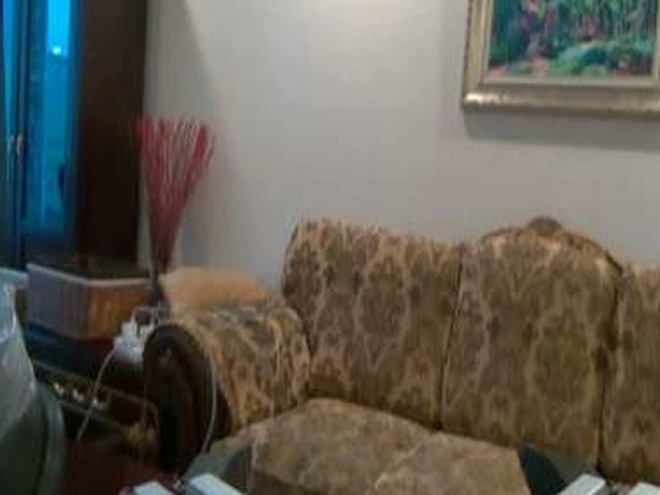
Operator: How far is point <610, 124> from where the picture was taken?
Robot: About 2091 mm.
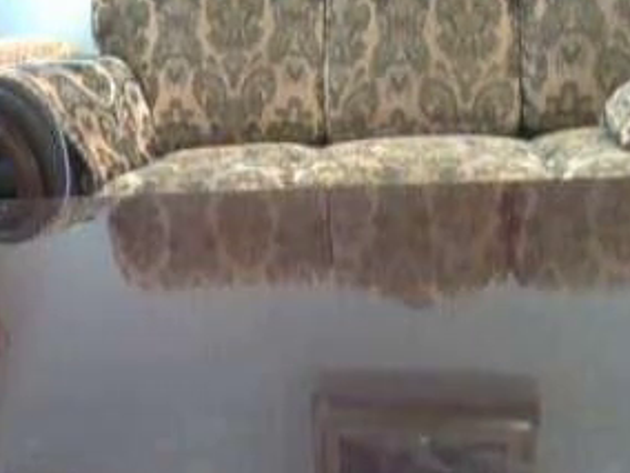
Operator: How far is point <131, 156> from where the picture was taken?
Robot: About 2071 mm.
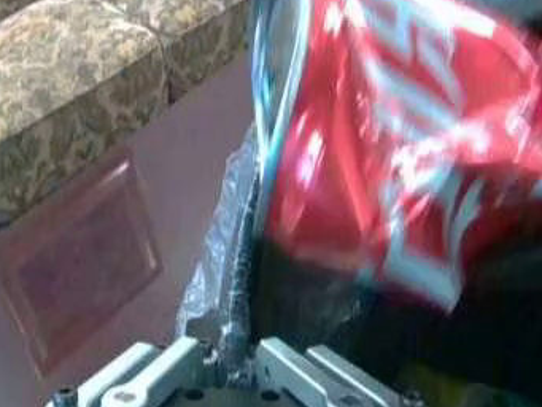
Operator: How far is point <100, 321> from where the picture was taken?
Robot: About 718 mm.
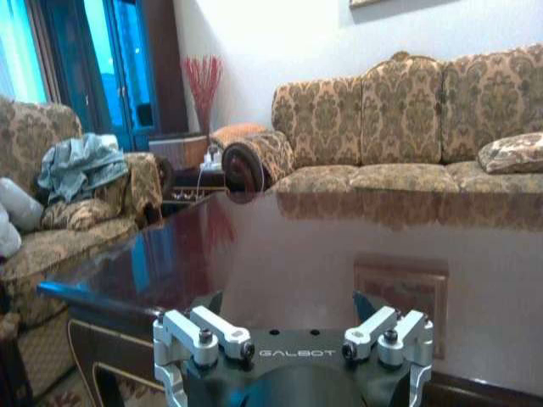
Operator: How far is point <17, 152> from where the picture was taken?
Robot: About 1519 mm.
